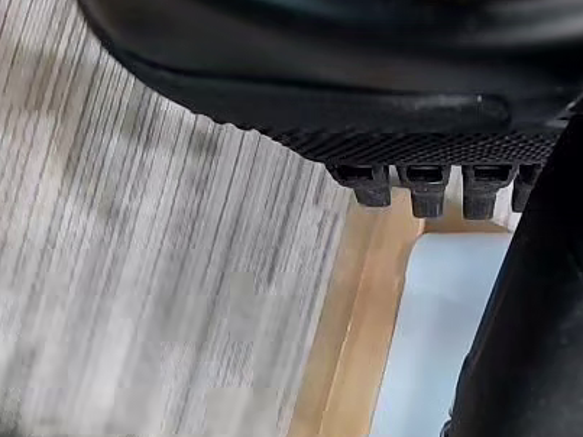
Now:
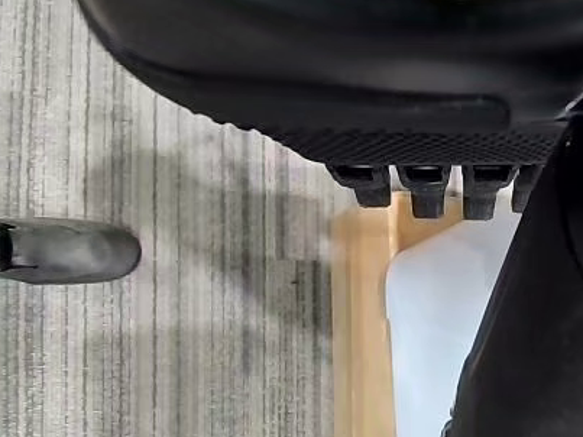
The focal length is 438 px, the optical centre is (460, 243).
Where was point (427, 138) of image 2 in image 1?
on the gripper
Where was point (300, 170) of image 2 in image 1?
hidden
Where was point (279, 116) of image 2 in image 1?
on the gripper
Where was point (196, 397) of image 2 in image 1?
[217, 283]
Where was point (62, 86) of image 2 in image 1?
out of view
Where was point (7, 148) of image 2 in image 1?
hidden
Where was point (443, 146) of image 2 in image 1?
on the gripper
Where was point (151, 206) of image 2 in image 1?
hidden
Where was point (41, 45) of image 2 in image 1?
out of view
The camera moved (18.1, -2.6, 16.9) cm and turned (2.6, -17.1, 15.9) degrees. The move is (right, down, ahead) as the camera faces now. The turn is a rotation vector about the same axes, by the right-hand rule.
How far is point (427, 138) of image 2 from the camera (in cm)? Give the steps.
In image 1: it moves with the camera, so can't triangulate
Depth ~ 8.4 cm
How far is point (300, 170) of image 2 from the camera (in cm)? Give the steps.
In image 1: hidden, so can't triangulate
Depth ~ 55.1 cm
